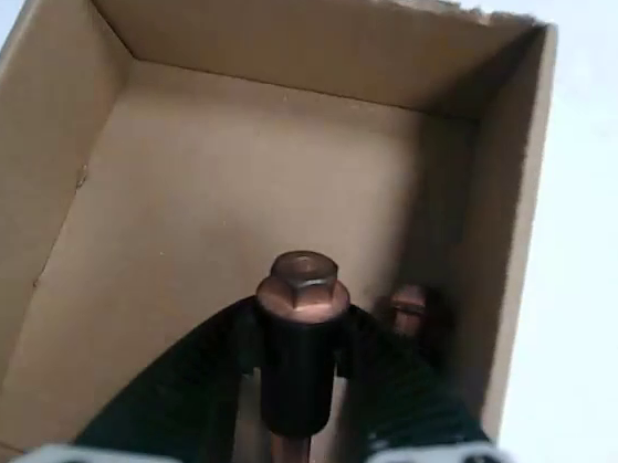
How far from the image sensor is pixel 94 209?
7.81 inches

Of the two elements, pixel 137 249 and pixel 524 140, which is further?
pixel 137 249

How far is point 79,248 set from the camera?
7.61 inches

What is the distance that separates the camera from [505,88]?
17.4cm

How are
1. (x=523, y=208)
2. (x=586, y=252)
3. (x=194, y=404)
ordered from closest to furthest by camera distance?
(x=194, y=404) < (x=523, y=208) < (x=586, y=252)

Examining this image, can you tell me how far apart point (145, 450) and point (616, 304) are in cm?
15.6

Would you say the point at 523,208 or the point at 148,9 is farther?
the point at 148,9

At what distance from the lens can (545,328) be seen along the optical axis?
6.55 inches

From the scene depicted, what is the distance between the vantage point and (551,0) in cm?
21.0

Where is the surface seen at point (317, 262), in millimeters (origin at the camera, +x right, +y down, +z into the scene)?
(2, 8, 123)

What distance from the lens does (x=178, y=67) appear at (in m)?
0.217

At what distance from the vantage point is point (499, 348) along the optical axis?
4.75 inches

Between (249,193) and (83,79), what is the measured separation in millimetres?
78

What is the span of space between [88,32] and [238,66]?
5.7 cm

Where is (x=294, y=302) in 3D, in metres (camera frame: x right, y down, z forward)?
(-0.003, 0.017, 0.117)

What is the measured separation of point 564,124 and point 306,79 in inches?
3.97

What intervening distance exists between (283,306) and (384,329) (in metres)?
0.026

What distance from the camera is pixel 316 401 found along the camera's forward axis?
129mm

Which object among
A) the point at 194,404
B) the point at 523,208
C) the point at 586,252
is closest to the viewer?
the point at 194,404

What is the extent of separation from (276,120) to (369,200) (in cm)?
5.1

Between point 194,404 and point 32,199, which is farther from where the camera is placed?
point 32,199

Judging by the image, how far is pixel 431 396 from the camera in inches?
3.80

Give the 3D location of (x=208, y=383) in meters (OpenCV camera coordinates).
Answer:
(-0.020, 0.031, 0.099)
